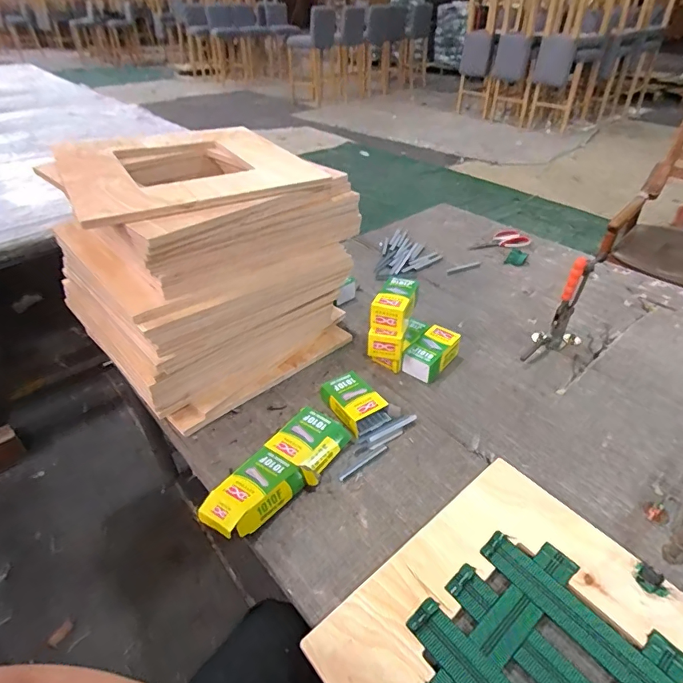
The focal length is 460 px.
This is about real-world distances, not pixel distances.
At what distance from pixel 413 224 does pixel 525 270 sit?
39.2 centimetres

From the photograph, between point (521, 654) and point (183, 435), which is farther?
point (183, 435)

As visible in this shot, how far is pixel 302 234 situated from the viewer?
0.806 metres

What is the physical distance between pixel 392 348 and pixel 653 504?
0.473 metres

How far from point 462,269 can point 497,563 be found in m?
0.817

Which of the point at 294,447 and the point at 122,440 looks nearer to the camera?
the point at 294,447

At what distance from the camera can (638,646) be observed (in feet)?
1.723

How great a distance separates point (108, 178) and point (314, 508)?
617mm

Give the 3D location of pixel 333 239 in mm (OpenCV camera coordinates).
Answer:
(-14, -190, 853)

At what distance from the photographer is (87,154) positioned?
852mm

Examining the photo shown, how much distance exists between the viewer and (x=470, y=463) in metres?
0.741

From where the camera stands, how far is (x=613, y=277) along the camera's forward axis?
1.210 metres

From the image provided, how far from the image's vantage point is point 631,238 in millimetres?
1654

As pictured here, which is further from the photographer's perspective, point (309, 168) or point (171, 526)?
point (171, 526)

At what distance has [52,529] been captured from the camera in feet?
3.974

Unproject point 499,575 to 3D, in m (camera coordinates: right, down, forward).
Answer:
(0.209, 0.308, 0.604)

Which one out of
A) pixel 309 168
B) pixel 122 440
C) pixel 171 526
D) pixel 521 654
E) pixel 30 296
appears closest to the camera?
pixel 521 654

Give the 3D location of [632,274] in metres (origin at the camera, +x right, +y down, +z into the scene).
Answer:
(0.784, -0.180, 1.236)

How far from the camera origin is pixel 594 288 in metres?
1.154

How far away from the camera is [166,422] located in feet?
2.587

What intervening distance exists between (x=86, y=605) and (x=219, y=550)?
32.4 centimetres

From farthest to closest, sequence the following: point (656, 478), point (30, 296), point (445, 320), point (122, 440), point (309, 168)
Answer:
point (30, 296), point (122, 440), point (445, 320), point (309, 168), point (656, 478)

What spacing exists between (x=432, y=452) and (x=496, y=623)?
0.268 m
